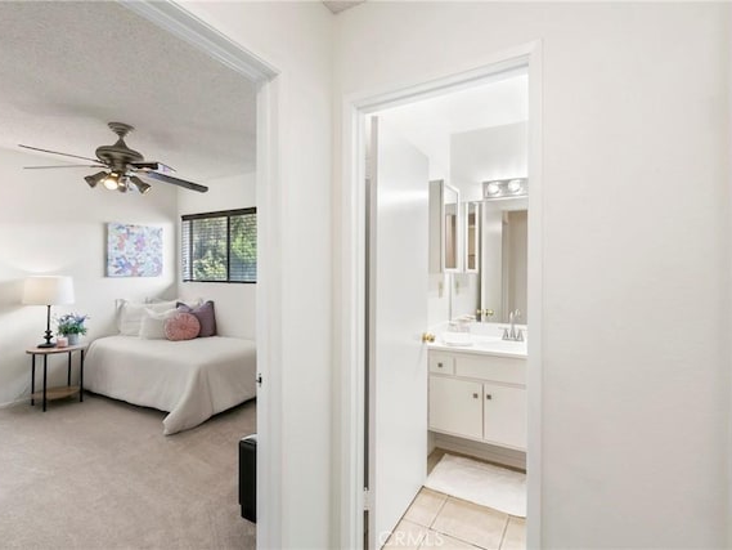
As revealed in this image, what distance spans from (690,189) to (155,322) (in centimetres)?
465

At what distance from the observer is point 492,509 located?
2.11 metres

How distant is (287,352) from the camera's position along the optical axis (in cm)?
144

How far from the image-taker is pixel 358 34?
1.63 m

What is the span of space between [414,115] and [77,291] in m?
4.24

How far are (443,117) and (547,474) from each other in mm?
2126

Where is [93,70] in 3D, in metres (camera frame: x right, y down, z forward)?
(-1.55, -1.17, 2.21)

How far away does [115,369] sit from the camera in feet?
12.9

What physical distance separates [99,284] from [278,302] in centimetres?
424

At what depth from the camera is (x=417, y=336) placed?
2.20 meters

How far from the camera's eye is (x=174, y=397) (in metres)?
3.44

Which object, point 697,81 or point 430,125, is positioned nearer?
point 697,81

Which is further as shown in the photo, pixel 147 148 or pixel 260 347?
pixel 147 148

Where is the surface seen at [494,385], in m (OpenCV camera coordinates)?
(0.82, 0.70, 2.41)

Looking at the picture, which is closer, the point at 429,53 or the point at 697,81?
the point at 697,81

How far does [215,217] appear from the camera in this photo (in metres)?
4.98

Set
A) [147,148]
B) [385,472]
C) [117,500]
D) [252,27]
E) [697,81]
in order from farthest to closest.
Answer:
[147,148]
[117,500]
[385,472]
[252,27]
[697,81]

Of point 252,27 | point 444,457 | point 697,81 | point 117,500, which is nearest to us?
point 697,81

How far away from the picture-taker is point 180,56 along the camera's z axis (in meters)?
2.06

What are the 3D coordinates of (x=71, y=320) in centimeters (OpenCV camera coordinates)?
(-316, 48, 418)

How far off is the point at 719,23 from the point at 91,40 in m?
2.52

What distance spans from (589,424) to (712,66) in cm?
107

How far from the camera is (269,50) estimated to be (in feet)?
4.49
